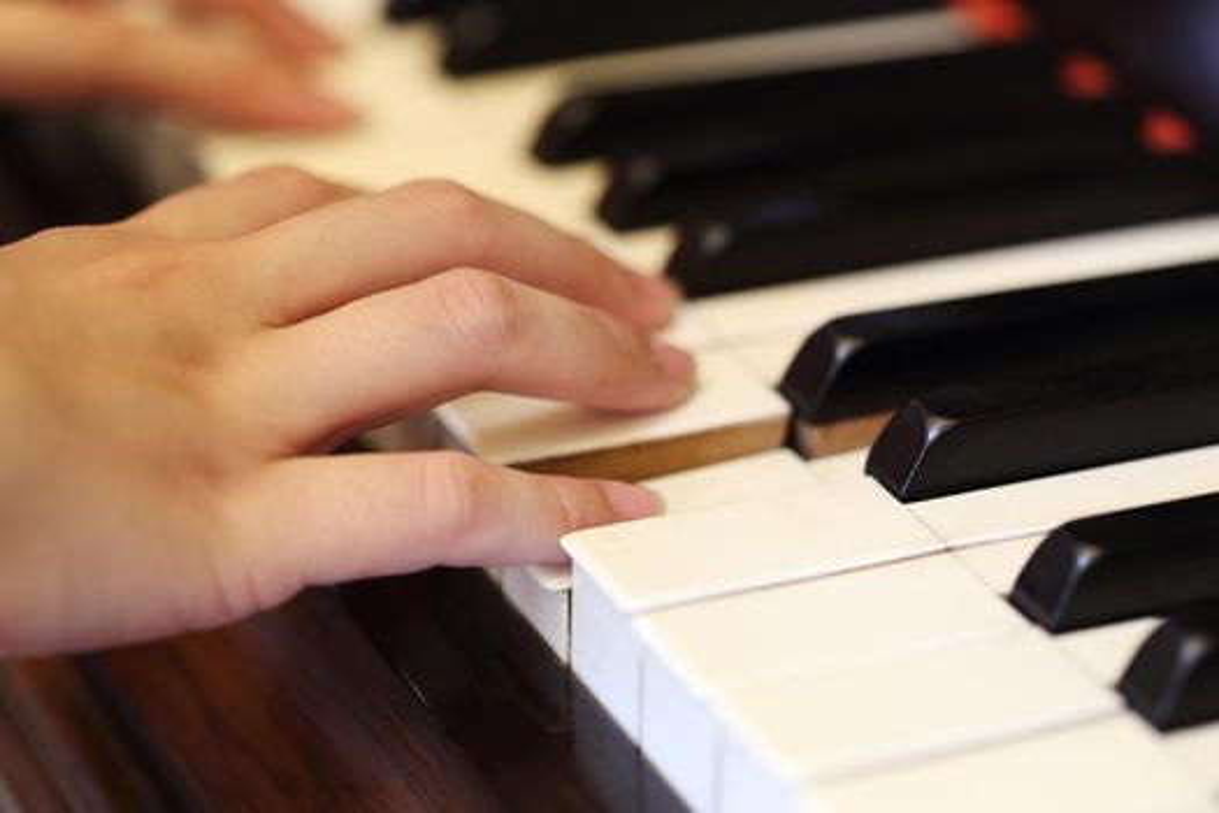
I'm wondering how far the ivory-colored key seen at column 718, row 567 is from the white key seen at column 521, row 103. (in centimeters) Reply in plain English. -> Roughly 18.1 centimeters.
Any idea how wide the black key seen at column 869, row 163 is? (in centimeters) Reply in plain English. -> My estimate is 1.2 centimeters.
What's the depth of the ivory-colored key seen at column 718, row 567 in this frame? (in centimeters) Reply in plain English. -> Close to 34.2 centimeters.
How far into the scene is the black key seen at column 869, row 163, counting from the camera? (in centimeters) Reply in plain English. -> Around 45.1 centimeters.
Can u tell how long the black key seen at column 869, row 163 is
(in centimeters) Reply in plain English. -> 8.8 centimeters, roughly.
